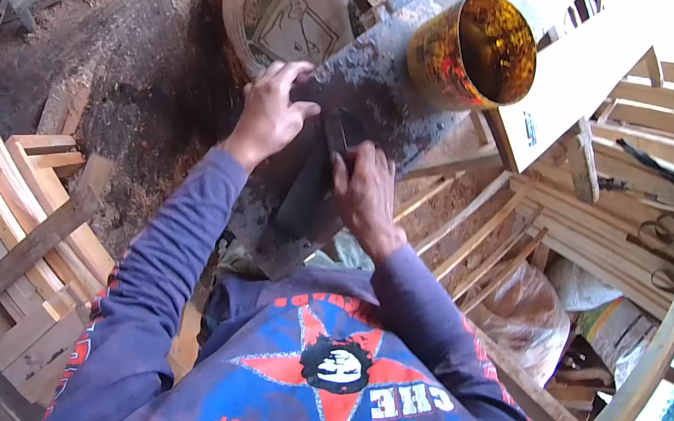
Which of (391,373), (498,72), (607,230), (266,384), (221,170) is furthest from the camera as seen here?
(607,230)

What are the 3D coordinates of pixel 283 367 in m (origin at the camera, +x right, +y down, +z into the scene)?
(-0.048, 0.152, 0.306)

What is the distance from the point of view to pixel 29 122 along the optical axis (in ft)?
3.126

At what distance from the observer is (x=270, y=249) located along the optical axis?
0.519 metres

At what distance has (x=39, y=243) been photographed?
1.997ft

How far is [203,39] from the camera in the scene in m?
1.169

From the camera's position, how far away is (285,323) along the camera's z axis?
367 mm

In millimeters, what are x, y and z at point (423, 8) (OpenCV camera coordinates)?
(161, -347, 517)

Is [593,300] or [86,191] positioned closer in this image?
[86,191]

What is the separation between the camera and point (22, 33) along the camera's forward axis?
0.831 meters

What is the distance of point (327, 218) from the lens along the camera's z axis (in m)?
0.529

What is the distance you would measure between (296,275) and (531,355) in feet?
5.725

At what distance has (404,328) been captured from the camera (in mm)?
411

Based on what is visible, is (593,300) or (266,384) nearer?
(266,384)

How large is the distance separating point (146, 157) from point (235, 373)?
3.855 ft

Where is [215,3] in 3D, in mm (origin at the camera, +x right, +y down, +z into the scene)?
(-468, -806, 1113)

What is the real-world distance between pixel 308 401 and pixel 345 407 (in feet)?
0.107

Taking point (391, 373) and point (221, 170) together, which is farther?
point (221, 170)

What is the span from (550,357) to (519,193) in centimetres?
99.7

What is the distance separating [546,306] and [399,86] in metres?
1.711

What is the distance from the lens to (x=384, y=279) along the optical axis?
432mm

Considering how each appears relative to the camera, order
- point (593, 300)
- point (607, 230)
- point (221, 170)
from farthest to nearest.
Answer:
point (593, 300), point (607, 230), point (221, 170)

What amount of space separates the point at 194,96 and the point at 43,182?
2.242 ft
